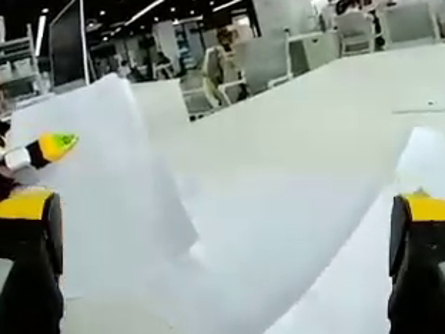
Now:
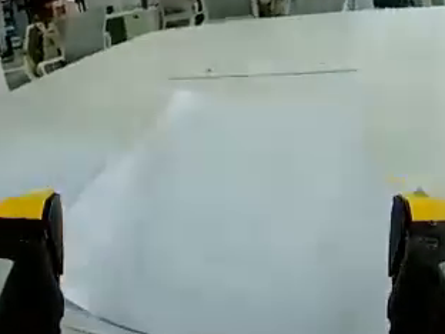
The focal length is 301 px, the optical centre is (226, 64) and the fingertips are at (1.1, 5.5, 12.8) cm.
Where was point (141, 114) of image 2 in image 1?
[372, 155]
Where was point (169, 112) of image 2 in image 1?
[409, 154]
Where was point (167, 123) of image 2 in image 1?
[411, 167]
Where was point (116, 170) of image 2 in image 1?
[368, 222]
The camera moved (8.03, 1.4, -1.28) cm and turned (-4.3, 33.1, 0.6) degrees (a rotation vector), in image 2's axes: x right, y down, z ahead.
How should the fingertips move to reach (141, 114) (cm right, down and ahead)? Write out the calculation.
Match in image 1: (372, 155)
Lens distortion: too large to triangulate
Estimated depth ≈ 36.7 cm
Right of the camera ≈ -10.7 cm
Down from the camera ≈ 6.4 cm
From the fingertips = (right, down, depth) − fingertips = (-10.7, 6.4, 36.7) − (1.1, 5.5, 12.8) = (-11.8, 0.9, 23.9) cm
Between the fingers? no
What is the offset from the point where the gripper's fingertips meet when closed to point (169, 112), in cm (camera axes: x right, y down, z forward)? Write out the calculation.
Match in image 1: (409, 154)
Lens distortion: too large to triangulate
Estimated depth ≈ 36.5 cm
Right of the camera ≈ -7.1 cm
Down from the camera ≈ 6.0 cm
From the fingertips = (right, down, depth) − fingertips = (-7.1, 6.0, 36.5) − (1.1, 5.5, 12.8) = (-8.2, 0.5, 23.7) cm
Between the fingers? no
